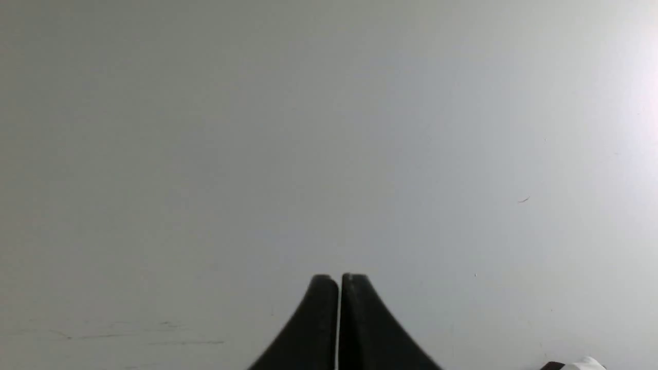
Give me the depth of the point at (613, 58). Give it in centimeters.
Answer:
That's 46.3 cm.
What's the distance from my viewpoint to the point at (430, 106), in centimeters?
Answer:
It's 43.2 cm away.
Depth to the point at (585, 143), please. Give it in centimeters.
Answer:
Approximately 44.4 cm.
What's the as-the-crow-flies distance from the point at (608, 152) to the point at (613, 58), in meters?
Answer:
Around 0.098 m, point to point.
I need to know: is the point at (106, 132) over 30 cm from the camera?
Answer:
yes
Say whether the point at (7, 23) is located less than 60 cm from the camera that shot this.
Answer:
yes
